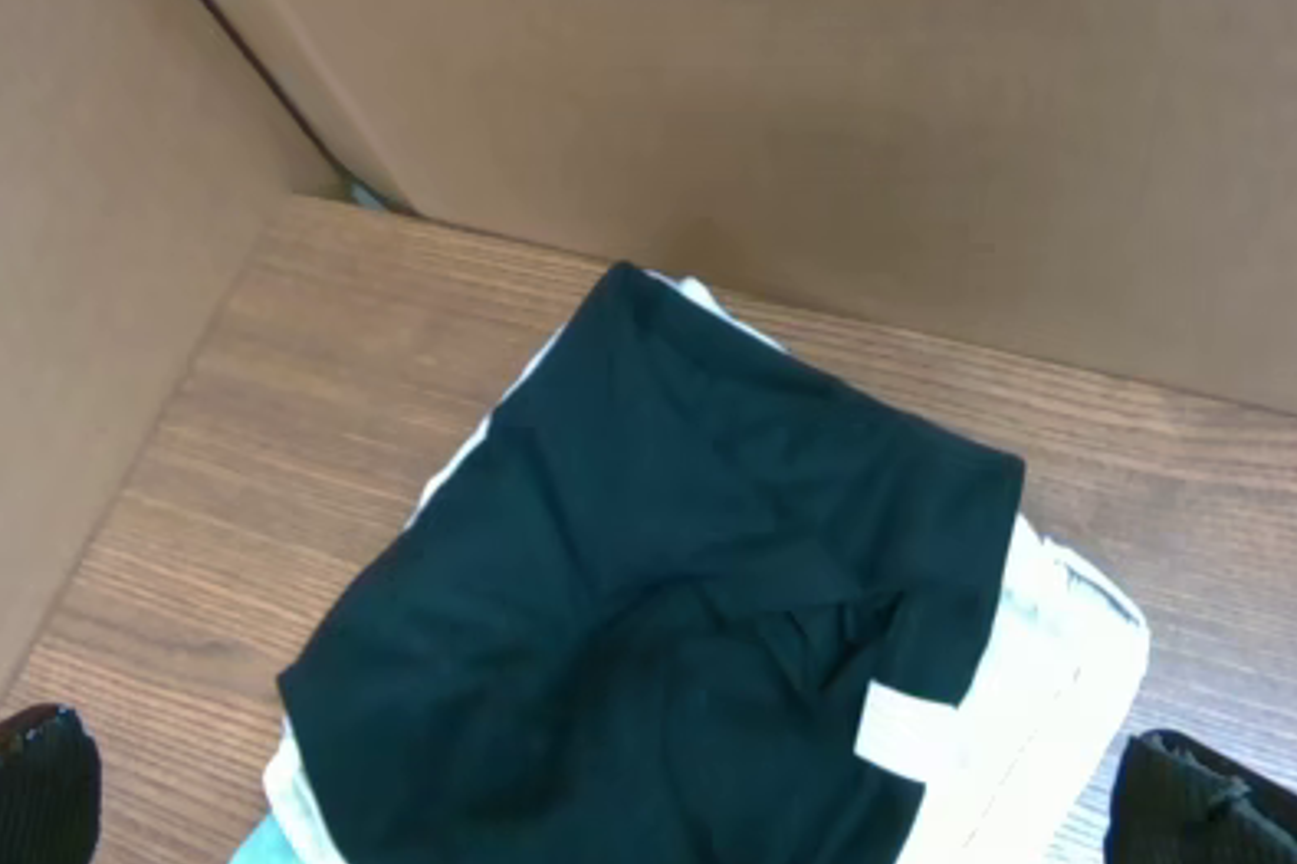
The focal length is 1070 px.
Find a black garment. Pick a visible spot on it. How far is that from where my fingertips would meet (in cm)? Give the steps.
Where the fingertips would meet: at (600, 767), depth ≈ 9.5 cm
Black garment: at (707, 550), depth ≈ 39.1 cm
Ahead = object depth - fingertip depth = 39.1 - 9.5 = 29.6 cm
Right of the fingertips ≈ 3.6 cm
Down from the fingertips ≈ 2.5 cm
Distance = √(ahead² + right² + down²) = √(29.6² + 3.6² + 2.5²) = 29.9 cm
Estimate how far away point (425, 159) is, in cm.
54.0
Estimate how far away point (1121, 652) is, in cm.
41.6
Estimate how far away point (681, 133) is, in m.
0.436
